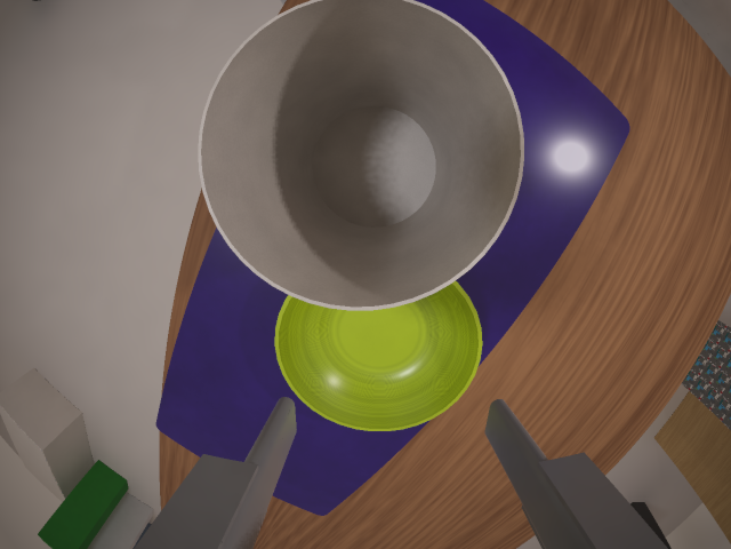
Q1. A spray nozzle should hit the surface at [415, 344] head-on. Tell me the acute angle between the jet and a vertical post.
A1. ~2 deg

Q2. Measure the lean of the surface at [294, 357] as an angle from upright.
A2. ~33 deg

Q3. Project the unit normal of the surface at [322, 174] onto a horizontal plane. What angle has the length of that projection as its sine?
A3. ~0 deg

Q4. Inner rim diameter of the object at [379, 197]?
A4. ~9.8 centimetres

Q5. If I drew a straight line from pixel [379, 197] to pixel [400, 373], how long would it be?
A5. ~15.1 centimetres

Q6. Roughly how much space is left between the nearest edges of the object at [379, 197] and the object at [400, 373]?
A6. ~0.8 centimetres

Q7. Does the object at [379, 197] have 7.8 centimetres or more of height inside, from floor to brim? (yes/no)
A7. Yes

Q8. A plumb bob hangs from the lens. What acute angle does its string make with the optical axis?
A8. ~17 deg

